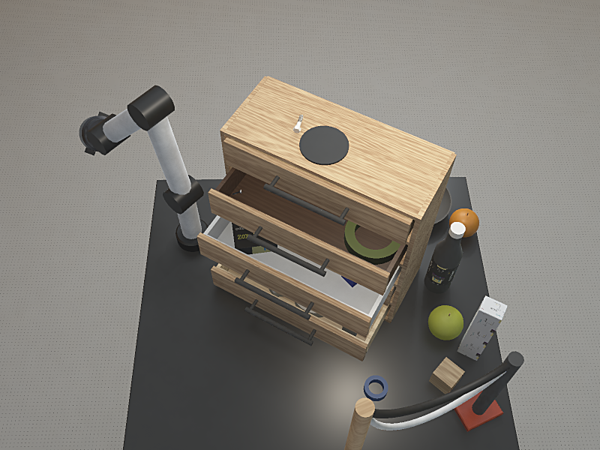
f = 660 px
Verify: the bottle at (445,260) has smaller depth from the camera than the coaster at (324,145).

No

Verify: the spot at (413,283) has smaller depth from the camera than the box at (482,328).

No

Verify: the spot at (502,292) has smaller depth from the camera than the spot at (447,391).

No

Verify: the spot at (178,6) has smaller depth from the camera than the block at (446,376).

No

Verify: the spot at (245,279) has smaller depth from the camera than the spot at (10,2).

Yes

